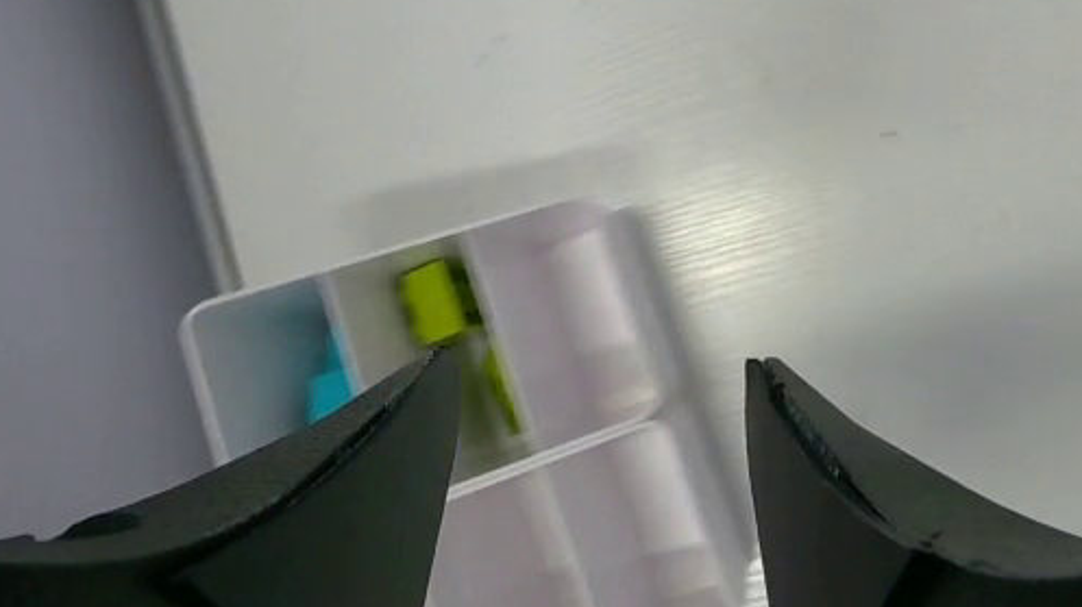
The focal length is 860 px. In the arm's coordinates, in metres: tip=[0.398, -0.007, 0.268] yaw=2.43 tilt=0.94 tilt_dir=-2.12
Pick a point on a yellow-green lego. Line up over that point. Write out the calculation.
Yellow-green lego: at (436, 299)
Going straight down, the gripper lands at: (746, 329)
Error right in the picture ≈ -0.125 m
Error up in the picture ≈ 0.013 m
Picture right, in the arm's axes = (cos(yaw), sin(yaw)) = (cos(2.43), sin(2.43)) = (-0.757, 0.653)
Picture up, in the arm's axes = (-sin(yaw), cos(yaw)) = (-0.653, -0.757)
Move = error right × picture right + error up × picture up = -0.125 × (-0.757, 0.653) + 0.013 × (-0.653, -0.757) = (0.086, -0.091) m
Target = tip + move = (0.398, -0.007) + (0.086, -0.091) = (0.484, -0.098) m
Length of the move = √(0.086² + (-0.091)²) = 0.125 m
Lined up already (within 0.02 m)? 0.125 ≥ 0.02, so no
